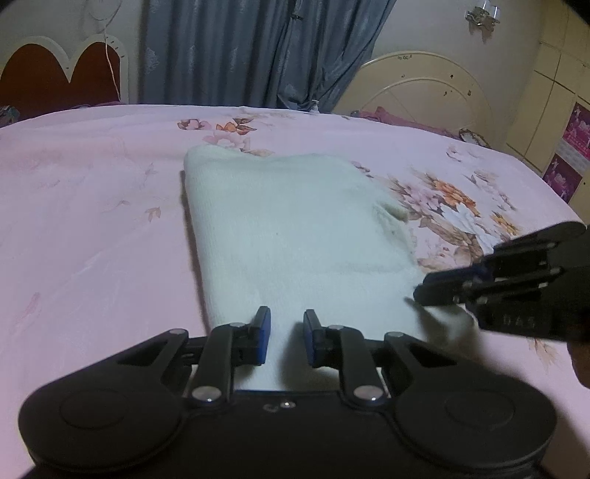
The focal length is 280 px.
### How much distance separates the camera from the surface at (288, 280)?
18.7 centimeters

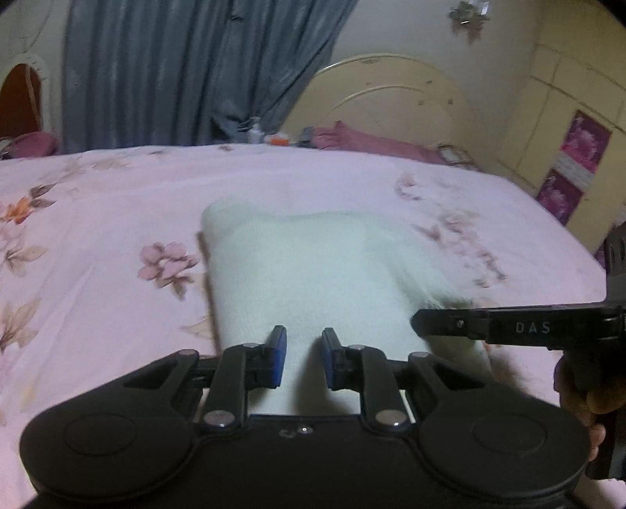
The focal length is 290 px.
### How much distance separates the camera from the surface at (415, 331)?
19.3 centimeters

